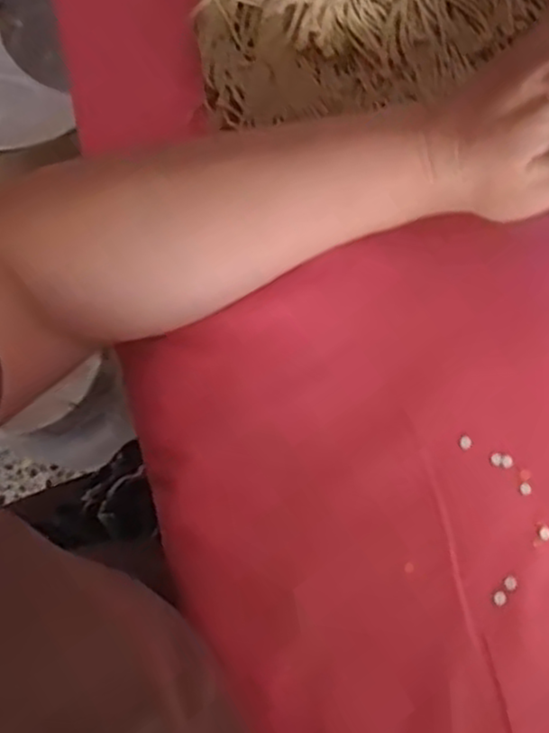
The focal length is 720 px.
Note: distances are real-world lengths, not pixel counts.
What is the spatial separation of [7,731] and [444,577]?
176mm

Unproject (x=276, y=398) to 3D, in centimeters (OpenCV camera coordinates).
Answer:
(0.3, 1.5, 34.7)

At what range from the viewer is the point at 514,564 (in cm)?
31.0

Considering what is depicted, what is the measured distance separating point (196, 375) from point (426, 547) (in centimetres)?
13.3

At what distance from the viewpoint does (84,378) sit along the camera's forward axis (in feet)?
2.229

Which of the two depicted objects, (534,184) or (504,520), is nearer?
(534,184)

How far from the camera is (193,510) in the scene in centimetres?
33.7

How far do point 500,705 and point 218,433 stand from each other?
0.562 ft

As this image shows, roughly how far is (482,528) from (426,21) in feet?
0.835

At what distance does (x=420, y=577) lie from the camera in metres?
0.314

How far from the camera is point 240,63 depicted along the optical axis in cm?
37.9

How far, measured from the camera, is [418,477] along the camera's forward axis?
329 mm

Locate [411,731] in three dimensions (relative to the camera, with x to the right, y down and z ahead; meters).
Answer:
(0.058, 0.151, 0.297)

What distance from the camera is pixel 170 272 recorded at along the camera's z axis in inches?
12.59

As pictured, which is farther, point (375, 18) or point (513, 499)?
point (375, 18)

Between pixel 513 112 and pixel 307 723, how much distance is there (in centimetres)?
26.2

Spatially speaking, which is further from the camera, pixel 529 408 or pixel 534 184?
pixel 529 408

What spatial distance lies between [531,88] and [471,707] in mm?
255

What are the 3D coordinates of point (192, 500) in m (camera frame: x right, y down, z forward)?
(-0.035, 0.061, 0.338)

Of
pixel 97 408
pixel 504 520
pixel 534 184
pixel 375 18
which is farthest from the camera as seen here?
pixel 97 408

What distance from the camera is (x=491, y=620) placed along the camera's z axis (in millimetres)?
304

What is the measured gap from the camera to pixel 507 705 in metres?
0.295

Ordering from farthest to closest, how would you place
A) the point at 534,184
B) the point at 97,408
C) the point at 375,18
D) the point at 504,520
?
1. the point at 97,408
2. the point at 375,18
3. the point at 504,520
4. the point at 534,184
